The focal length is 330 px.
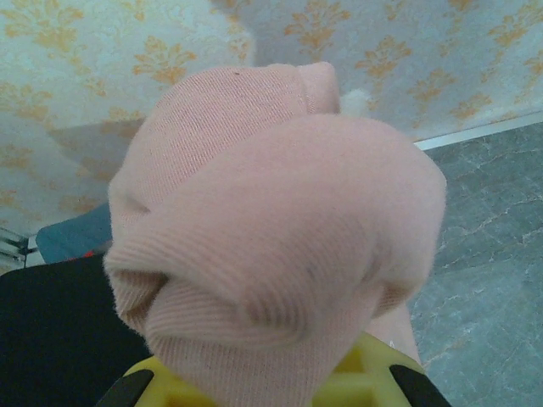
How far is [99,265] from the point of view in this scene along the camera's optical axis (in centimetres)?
29.3

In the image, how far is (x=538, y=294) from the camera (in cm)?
38.0

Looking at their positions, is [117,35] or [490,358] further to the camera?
[490,358]

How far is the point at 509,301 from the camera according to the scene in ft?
1.251

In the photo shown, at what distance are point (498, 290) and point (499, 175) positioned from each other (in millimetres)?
157

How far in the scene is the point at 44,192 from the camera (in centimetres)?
44.2

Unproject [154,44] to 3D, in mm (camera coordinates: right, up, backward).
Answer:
(-97, 138, -286)

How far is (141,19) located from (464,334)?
0.452 m

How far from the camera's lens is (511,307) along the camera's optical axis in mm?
379

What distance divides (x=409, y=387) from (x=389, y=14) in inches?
13.04

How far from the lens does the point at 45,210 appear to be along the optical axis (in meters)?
0.480

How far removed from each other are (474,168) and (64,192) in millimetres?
561

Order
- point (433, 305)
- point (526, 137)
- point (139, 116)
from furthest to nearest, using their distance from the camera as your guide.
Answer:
1. point (526, 137)
2. point (433, 305)
3. point (139, 116)

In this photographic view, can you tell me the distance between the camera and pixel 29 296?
278 millimetres

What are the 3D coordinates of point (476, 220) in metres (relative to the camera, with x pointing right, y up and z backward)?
(0.268, -0.021, -0.425)

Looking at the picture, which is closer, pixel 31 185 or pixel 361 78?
pixel 361 78

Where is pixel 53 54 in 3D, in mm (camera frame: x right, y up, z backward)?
(-179, 126, -277)

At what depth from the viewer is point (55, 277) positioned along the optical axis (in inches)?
11.21

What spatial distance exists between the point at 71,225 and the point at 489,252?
52.7 centimetres

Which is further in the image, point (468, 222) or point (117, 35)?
point (468, 222)

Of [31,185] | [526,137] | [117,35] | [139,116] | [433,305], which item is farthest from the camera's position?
[526,137]

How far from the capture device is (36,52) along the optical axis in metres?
0.273

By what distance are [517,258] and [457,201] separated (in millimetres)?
94
